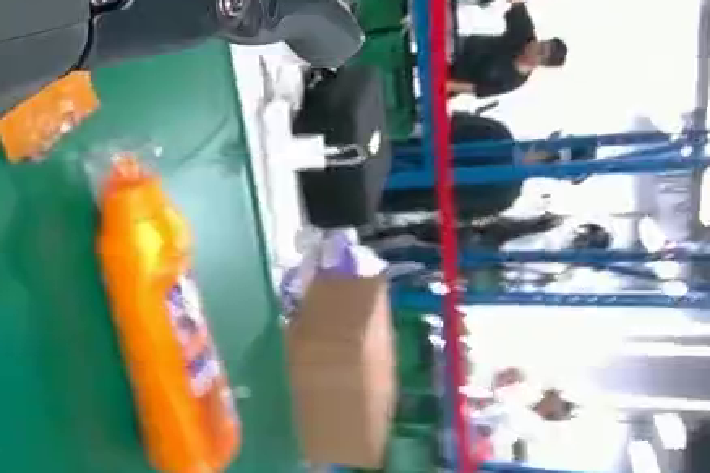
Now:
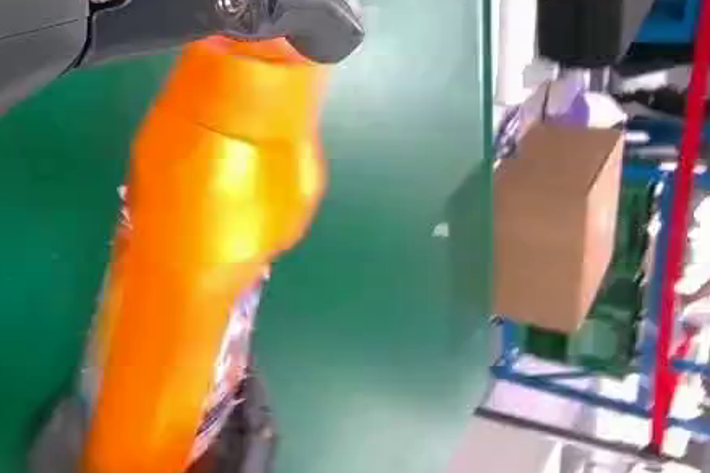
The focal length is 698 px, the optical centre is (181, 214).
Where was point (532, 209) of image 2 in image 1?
[320, 357]
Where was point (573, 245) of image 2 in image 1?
[358, 385]
